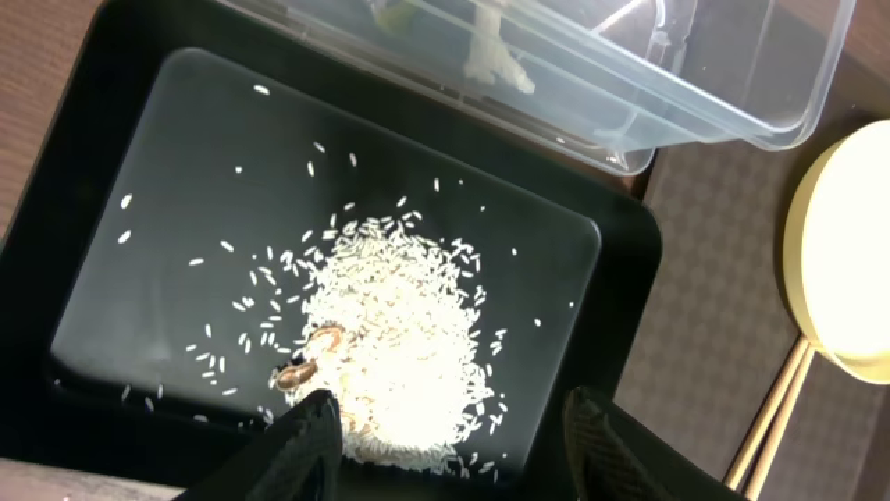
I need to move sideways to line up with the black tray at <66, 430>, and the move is 6.1 in left.
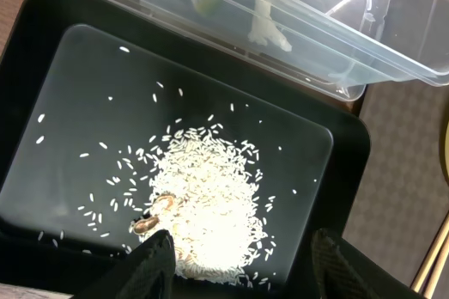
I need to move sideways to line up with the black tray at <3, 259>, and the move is 6.2 in left.
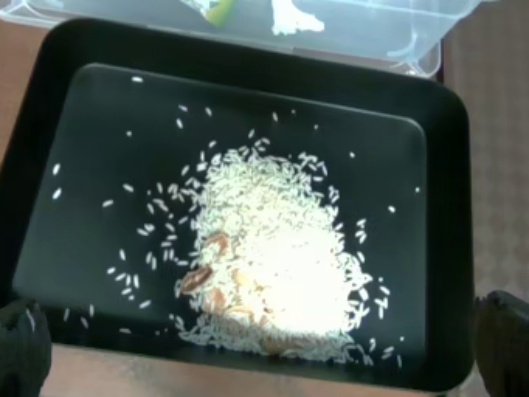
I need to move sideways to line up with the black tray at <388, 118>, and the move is 3.7 in right.
